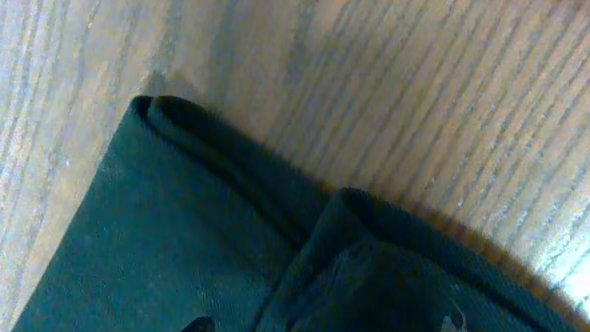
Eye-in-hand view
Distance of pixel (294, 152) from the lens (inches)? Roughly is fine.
5 inches
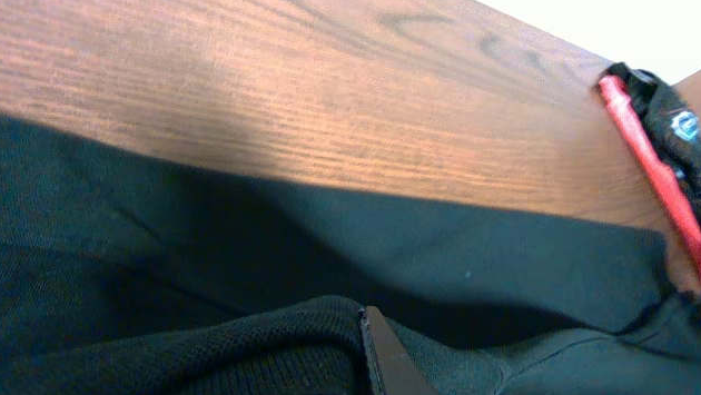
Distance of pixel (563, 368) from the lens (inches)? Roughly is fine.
10 inches
